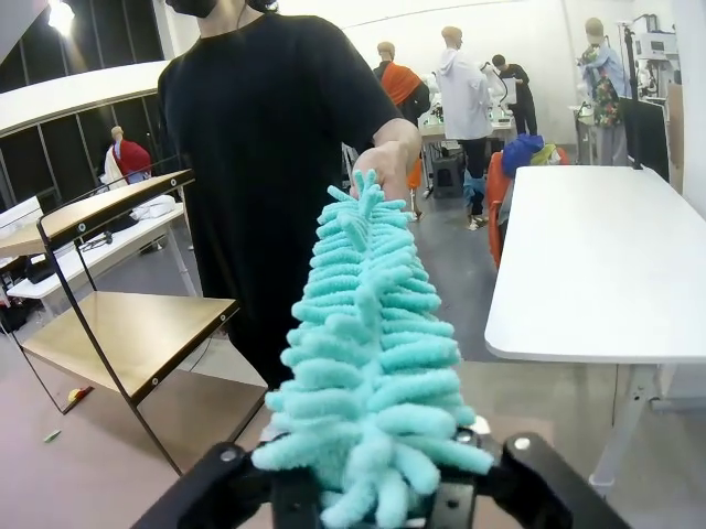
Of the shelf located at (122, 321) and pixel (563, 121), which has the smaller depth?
The shelf located at (122, 321)

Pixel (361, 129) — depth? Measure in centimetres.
60.5cm

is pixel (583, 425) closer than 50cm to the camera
No

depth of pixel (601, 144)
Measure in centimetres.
251.4cm

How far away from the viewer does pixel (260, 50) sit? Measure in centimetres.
58.9cm

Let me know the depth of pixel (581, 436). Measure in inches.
45.7in

